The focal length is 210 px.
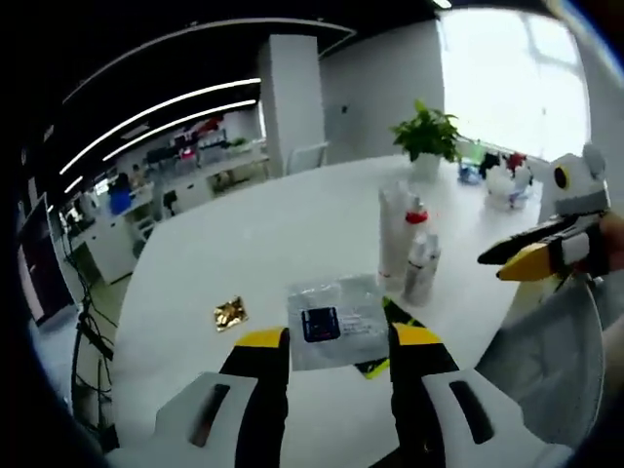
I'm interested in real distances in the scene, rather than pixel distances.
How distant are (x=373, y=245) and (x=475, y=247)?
262 millimetres

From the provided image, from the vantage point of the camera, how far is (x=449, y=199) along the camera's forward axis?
2.228ft

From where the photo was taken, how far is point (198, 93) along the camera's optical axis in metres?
2.933

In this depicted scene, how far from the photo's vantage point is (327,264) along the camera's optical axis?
43.4 centimetres

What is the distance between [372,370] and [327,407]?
0.079 m

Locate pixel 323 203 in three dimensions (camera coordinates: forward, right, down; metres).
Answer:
(0.725, -0.033, -0.130)

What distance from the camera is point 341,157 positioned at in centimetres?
333.9

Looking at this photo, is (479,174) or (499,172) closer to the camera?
(499,172)

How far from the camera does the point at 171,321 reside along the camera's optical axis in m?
0.309

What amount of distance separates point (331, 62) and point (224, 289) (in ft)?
12.068

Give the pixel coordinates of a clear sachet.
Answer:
[334,324]

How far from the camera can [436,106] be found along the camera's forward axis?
5.963ft

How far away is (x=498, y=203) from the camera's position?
1.901ft

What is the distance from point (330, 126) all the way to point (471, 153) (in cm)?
254.3

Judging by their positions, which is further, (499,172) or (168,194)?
(168,194)

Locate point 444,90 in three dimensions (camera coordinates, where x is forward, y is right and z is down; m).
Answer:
(1.631, 1.267, -1.701)

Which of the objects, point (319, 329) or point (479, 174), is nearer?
point (319, 329)

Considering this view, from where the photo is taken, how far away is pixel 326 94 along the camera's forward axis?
9.497 ft
